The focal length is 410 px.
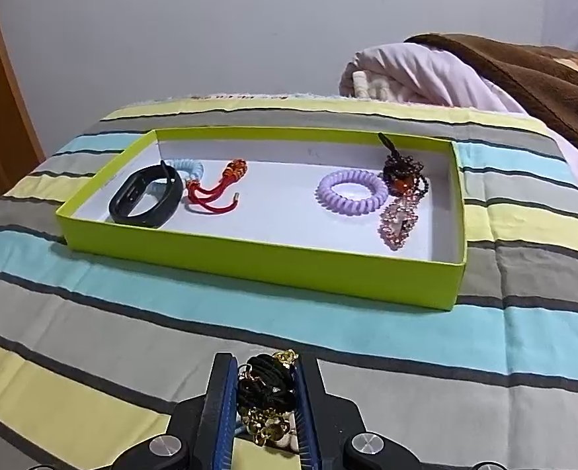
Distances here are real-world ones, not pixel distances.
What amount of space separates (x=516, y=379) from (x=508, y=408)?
0.058 feet

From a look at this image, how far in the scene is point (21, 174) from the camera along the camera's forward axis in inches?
38.96

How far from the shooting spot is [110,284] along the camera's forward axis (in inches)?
9.93

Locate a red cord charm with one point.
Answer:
[218,191]

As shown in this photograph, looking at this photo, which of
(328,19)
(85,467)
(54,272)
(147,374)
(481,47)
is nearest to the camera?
(85,467)

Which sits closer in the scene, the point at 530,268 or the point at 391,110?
the point at 530,268

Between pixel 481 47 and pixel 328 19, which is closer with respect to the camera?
pixel 481 47

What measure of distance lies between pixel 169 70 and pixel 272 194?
3.767 feet

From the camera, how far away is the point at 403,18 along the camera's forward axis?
1294 mm

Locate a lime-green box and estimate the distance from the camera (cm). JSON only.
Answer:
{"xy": [258, 259], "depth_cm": 22.8}

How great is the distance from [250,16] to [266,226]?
1173 mm

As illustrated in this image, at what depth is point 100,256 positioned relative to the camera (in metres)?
0.276

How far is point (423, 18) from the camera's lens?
1305 mm

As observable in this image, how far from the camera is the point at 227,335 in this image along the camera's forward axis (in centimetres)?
21.3

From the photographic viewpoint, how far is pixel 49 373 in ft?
0.645

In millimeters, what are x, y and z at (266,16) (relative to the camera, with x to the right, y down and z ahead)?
(-64, -727, 1216)

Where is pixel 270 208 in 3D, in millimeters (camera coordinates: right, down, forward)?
(-13, -19, 301)

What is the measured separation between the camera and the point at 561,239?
0.241 meters

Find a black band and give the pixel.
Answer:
(145,204)

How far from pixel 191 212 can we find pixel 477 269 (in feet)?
0.682

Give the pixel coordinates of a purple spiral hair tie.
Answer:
(354, 192)
